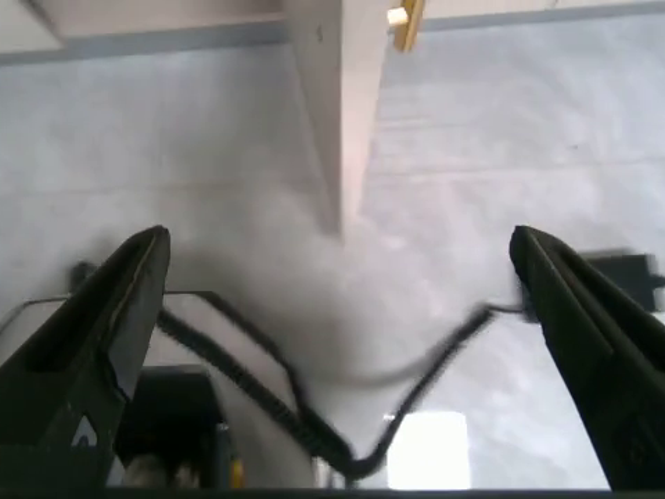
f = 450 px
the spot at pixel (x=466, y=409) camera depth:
29.3 inches
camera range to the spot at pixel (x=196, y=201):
32.2 inches
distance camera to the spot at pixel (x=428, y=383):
29.7 inches
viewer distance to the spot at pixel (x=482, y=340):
30.0 inches
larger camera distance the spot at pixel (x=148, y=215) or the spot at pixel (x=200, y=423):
the spot at pixel (x=148, y=215)
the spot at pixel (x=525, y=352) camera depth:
29.6 inches
